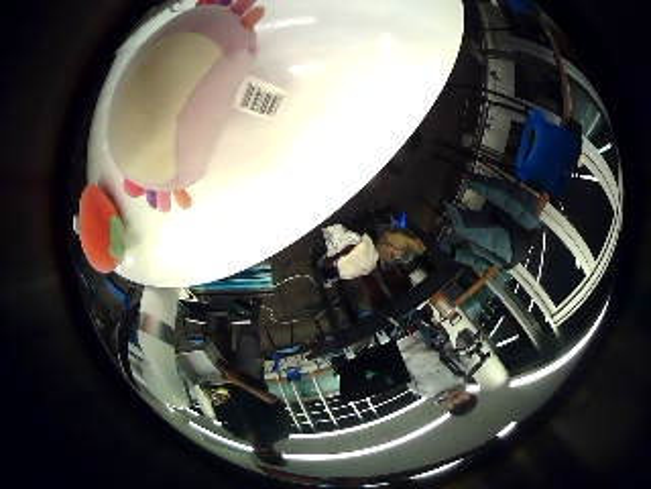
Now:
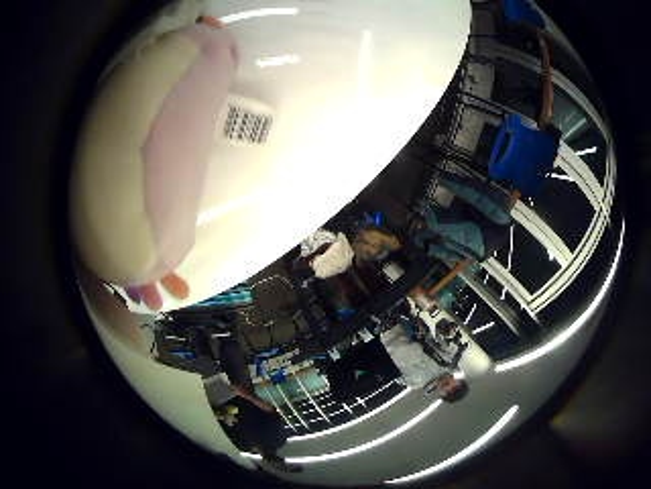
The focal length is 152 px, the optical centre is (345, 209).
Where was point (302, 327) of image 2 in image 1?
[323, 327]
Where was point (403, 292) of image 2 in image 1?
[427, 296]
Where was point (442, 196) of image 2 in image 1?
[473, 200]
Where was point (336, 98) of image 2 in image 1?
[330, 109]
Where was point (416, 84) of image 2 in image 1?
[407, 85]
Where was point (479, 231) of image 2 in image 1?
[507, 236]
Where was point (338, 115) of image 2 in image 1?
[333, 121]
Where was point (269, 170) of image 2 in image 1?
[281, 167]
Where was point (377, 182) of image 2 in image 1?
[404, 184]
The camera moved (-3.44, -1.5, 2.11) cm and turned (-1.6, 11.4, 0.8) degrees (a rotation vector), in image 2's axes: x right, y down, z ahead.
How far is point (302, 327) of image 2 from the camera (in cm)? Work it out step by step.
Match in image 1: (323, 327)
Lens distortion: too large to triangulate
Depth ≈ 243.2 cm
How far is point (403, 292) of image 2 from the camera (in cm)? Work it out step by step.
Match in image 1: (427, 296)
Lens distortion: too large to triangulate
Depth ≈ 72.7 cm
